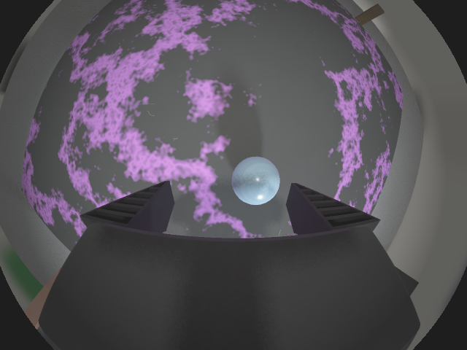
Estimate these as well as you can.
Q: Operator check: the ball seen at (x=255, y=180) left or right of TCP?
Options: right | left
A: right
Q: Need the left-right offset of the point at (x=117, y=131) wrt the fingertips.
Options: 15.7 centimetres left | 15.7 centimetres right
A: 15.7 centimetres left
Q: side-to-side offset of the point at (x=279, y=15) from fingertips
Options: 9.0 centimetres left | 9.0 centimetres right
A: 9.0 centimetres right
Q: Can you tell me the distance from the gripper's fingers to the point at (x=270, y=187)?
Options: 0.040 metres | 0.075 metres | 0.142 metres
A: 0.075 metres
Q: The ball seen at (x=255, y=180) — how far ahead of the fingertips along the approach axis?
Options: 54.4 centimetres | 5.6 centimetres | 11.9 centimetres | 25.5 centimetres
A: 5.6 centimetres
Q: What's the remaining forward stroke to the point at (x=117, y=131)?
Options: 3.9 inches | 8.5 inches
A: 3.9 inches
